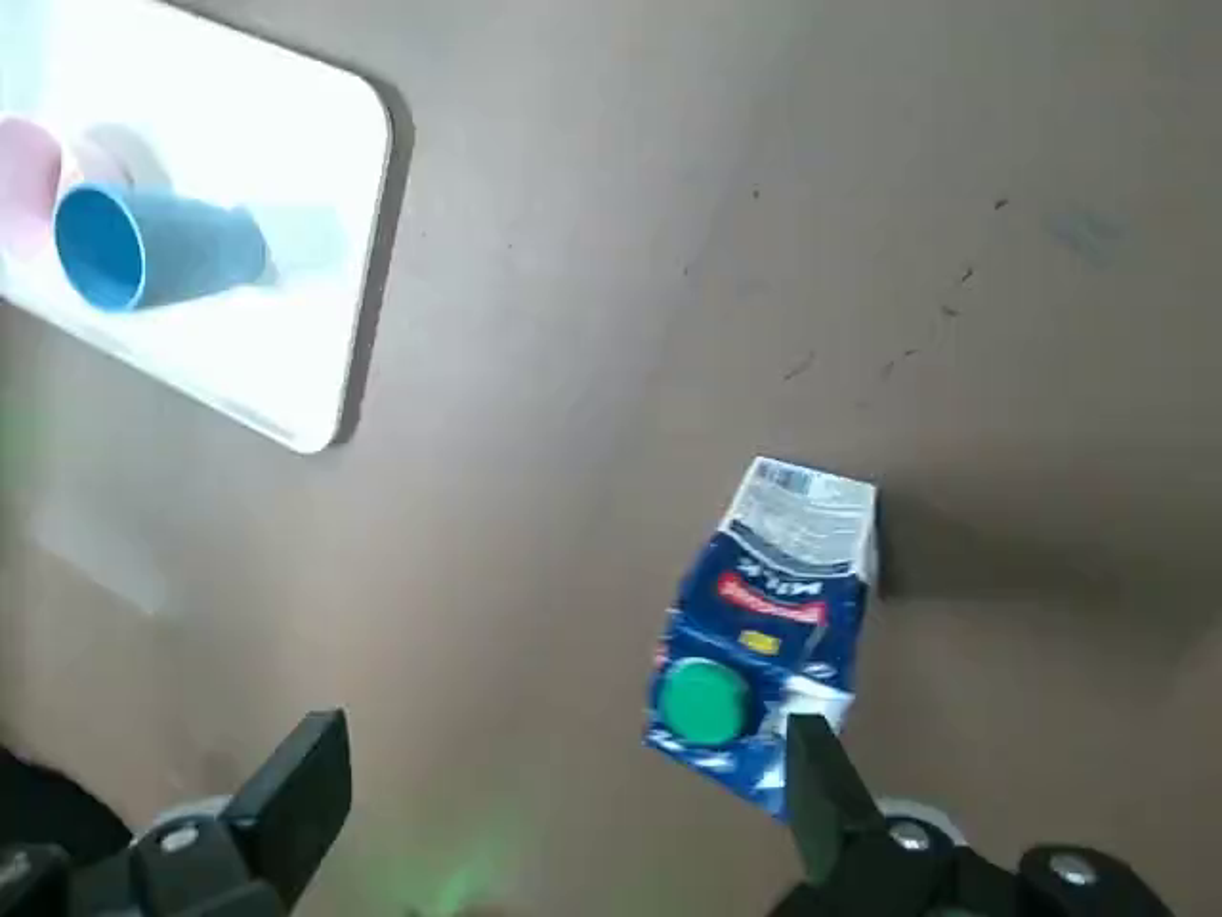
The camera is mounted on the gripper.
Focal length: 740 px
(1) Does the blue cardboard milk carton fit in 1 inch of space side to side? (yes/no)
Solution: No.
